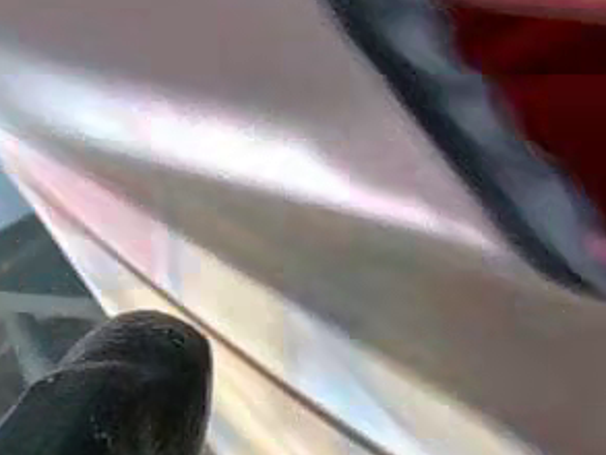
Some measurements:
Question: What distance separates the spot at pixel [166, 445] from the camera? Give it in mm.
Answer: 85 mm.

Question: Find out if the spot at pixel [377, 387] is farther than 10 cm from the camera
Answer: Yes.

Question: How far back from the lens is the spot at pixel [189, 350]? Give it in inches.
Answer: 3.8 in.

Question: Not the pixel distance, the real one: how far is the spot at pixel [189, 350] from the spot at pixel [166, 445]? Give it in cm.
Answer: 1.3 cm.

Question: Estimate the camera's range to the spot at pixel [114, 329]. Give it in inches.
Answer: 3.7 in.

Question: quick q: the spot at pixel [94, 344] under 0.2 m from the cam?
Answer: Yes.

